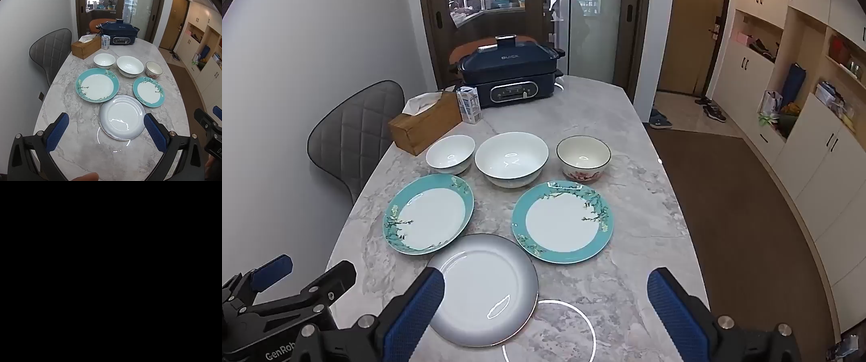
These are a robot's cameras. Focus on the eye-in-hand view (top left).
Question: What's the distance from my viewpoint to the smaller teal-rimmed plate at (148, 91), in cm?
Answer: 50.6 centimeters

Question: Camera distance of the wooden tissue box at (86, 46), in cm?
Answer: 56.6 centimeters

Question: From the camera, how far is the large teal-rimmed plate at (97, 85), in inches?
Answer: 19.7 inches

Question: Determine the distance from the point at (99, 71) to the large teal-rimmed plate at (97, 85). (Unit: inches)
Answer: 3.9 inches

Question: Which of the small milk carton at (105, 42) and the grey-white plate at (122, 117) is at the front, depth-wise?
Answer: The grey-white plate

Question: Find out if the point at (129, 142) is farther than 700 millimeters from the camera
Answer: Nope

